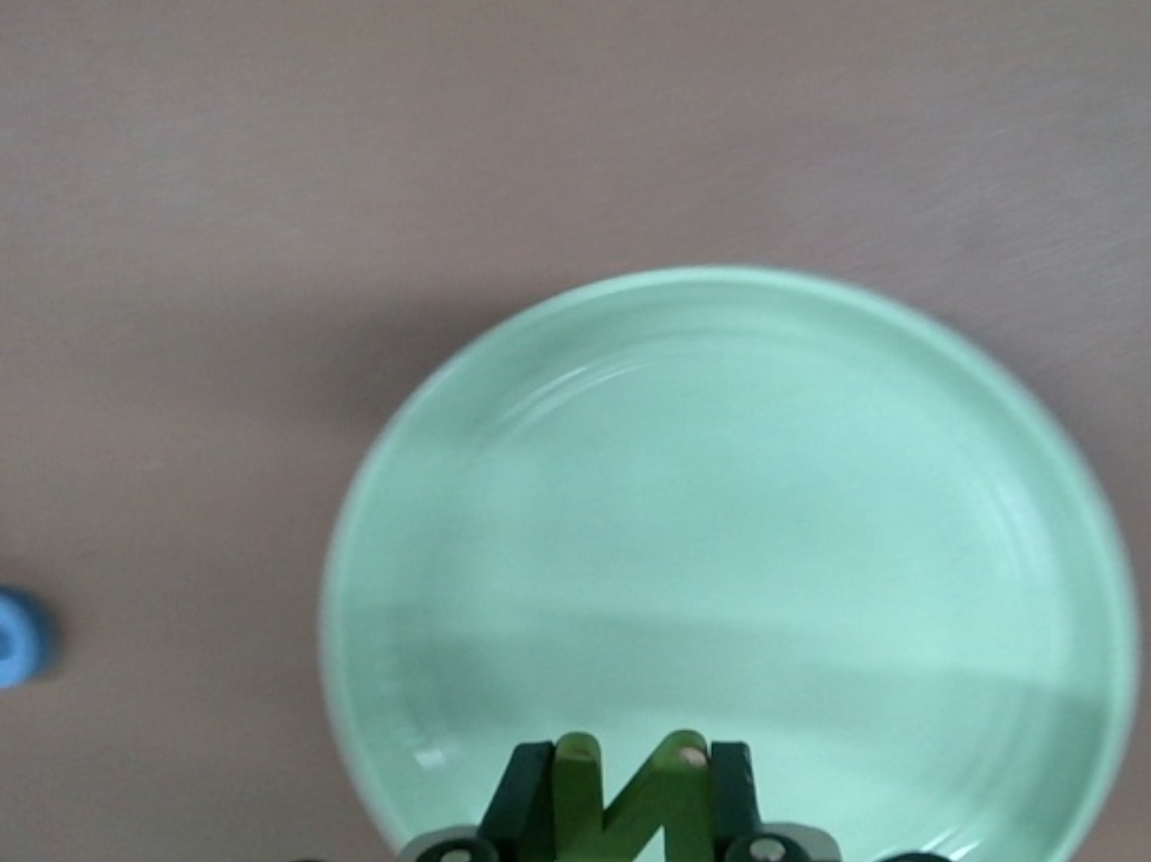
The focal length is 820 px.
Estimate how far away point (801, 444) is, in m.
0.209
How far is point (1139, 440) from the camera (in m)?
0.203
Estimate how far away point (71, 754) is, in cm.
26.1
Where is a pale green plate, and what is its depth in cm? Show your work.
Pixel: (729, 504)
Edges: (336, 534), (1133, 607)
Size in pixels = sqrt((1133 - 336)^2 + (607 - 534)^2) = 800 px
True size: about 18.9 cm
Depth = focal length * true size / size in pixels = 820 * 18.9 / 800 = 19.4 cm
